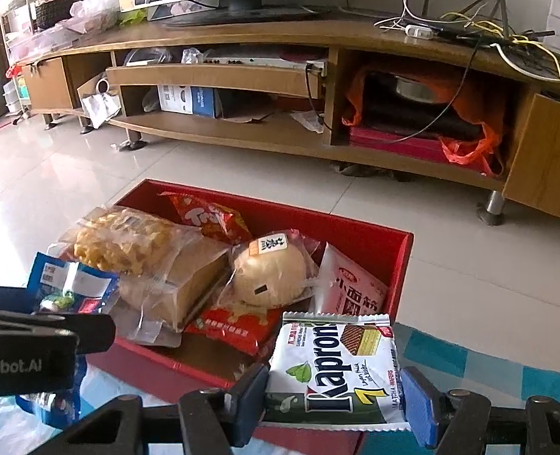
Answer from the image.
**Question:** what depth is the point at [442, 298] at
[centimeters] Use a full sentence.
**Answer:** The z-distance from the camera to the point at [442, 298] is 64.2cm.

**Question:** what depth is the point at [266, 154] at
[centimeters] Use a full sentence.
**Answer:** The z-distance from the camera to the point at [266, 154] is 106.4cm.

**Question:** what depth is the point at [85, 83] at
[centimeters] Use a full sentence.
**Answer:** The z-distance from the camera to the point at [85, 83] is 118.4cm.

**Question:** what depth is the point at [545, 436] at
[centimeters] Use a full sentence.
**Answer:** The z-distance from the camera to the point at [545, 436] is 5.4cm.

